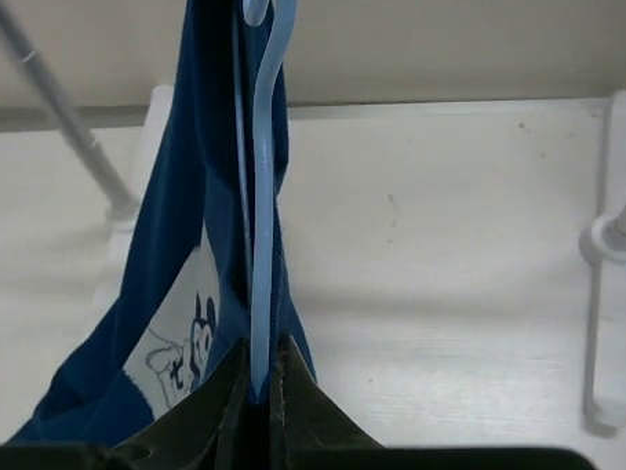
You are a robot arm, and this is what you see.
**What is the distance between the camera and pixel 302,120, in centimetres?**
69.1 cm

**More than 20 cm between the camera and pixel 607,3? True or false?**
true

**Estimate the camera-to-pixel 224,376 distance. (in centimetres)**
10.7 cm

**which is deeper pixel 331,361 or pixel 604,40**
pixel 604,40

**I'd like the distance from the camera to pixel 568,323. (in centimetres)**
53.7 cm

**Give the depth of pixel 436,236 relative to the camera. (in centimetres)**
59.5 cm

